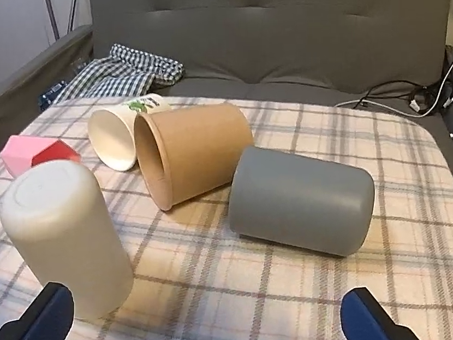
Query: Which way does the brown cup at 188,151 slide in the picture if it's pulled away from the white cup at 109,126, right or left?
1: left 2: right
Result: 2
Query: Tapping the white cup at 109,126 on its right edge sends it which way, away from the centre or toward the centre of the image?
1: away from the centre 2: toward the centre
Result: 1
